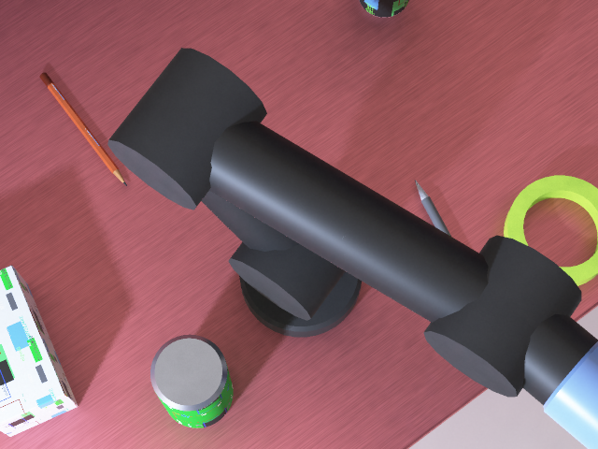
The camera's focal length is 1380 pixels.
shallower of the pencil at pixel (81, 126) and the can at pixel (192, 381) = The can.
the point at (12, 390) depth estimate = 1.22 m.
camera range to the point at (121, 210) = 1.34 m.
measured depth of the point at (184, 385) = 1.17 m.
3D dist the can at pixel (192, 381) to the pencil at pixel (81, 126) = 0.32 m.
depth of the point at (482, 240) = 1.33 m.
